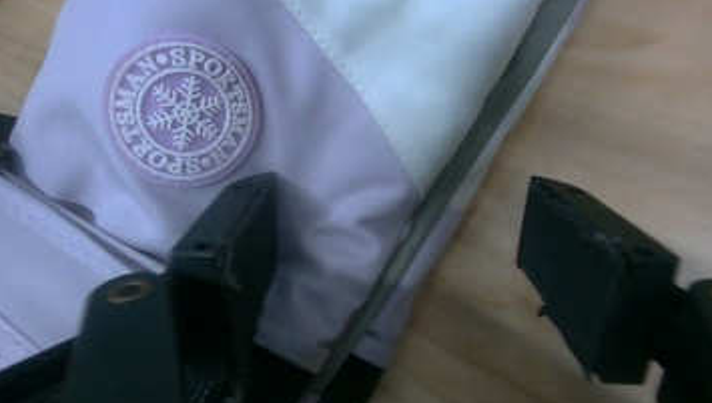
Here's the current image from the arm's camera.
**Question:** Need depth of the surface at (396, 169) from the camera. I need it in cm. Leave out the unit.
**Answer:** 9.6

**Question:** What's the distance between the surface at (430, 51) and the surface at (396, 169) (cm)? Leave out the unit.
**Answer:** 2.7

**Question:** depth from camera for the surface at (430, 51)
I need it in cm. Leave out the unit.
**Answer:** 9.5

